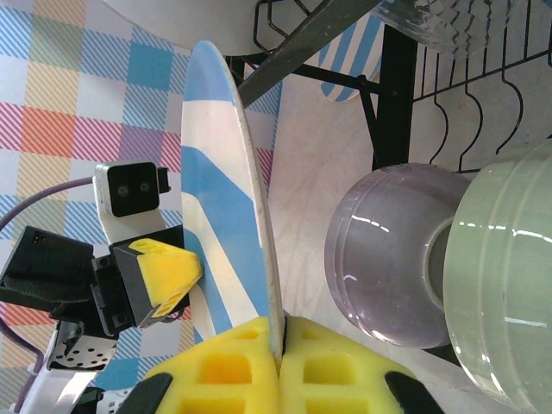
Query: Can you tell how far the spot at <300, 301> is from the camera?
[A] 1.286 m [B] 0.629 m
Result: [B] 0.629 m
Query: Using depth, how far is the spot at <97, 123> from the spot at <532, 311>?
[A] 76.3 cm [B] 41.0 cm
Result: [A] 76.3 cm
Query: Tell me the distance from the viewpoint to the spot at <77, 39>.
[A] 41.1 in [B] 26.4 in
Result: [B] 26.4 in
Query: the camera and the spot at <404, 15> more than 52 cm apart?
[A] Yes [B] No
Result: [B] No
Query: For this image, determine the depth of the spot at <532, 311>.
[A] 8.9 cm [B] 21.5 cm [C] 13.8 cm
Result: [C] 13.8 cm
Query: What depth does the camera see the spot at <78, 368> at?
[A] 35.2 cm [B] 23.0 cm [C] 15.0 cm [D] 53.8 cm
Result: [A] 35.2 cm
